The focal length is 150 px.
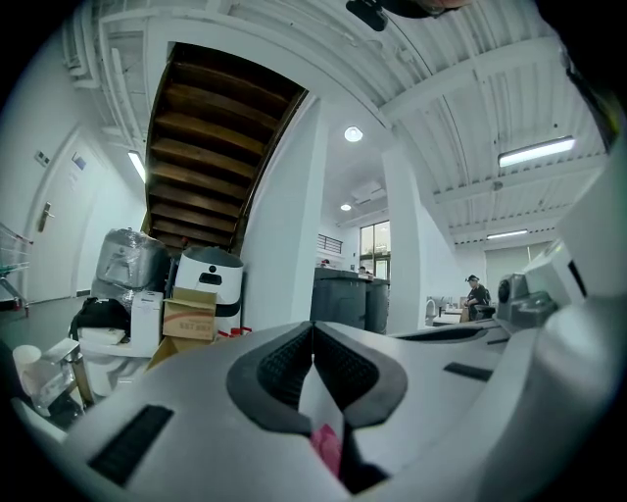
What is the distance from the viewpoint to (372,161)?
4562 millimetres

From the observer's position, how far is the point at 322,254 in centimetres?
633.3

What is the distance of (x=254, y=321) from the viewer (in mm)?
967

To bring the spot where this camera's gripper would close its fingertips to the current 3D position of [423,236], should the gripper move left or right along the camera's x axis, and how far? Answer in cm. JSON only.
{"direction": "right", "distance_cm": 91.5}

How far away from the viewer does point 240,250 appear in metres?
2.175

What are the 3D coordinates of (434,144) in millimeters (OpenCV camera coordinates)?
(1518, -1314, 1304)

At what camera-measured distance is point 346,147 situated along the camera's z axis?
13.783ft

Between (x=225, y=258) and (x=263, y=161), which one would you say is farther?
(x=263, y=161)

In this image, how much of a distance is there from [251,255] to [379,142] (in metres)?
1.795

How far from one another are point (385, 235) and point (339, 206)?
268.6cm

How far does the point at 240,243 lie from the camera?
2175mm

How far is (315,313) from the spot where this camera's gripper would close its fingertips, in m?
0.810

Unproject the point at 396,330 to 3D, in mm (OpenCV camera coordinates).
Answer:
(640, 620, 968)

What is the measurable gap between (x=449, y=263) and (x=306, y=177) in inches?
240.20

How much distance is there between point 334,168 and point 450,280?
588.3 centimetres

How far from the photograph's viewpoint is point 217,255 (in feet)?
3.394

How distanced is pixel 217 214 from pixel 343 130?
4156 mm

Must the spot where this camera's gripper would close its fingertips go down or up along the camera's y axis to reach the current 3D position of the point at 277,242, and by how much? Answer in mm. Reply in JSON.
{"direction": "up", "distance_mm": 97}

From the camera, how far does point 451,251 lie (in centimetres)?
414.5

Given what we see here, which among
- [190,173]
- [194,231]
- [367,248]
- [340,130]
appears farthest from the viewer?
[367,248]

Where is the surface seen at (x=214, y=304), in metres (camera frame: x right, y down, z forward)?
(-0.614, 0.340, 0.798)

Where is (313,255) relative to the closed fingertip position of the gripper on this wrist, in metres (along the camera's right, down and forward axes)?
(-0.006, -0.029, 0.561)

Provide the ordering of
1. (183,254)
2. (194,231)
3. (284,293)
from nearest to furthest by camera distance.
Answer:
(284,293) < (183,254) < (194,231)

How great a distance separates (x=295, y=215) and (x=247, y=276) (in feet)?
3.226

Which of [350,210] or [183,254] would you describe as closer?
[183,254]

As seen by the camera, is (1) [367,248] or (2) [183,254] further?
(1) [367,248]

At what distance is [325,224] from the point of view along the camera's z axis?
6.658 meters
